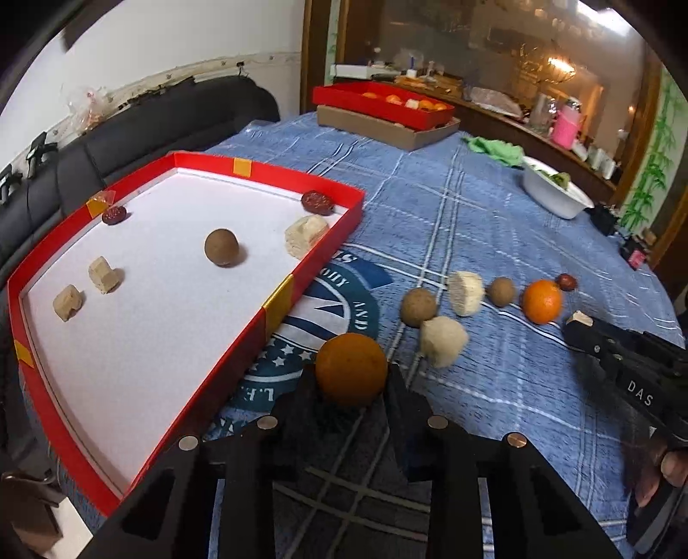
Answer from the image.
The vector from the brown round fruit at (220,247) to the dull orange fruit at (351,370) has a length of 4 inches.
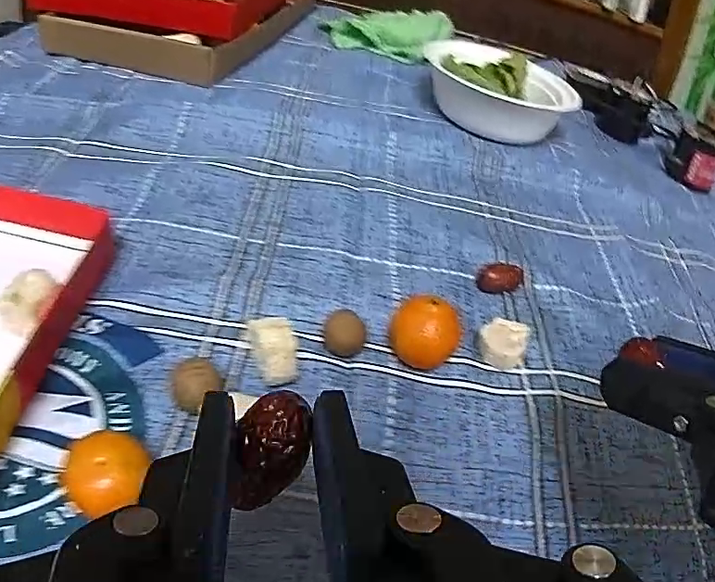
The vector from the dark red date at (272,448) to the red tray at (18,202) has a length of 9 inches.
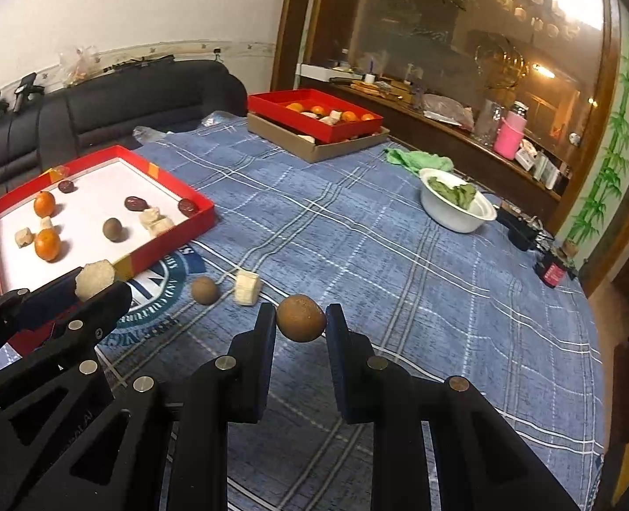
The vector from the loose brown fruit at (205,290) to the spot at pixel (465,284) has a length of 12 inches.
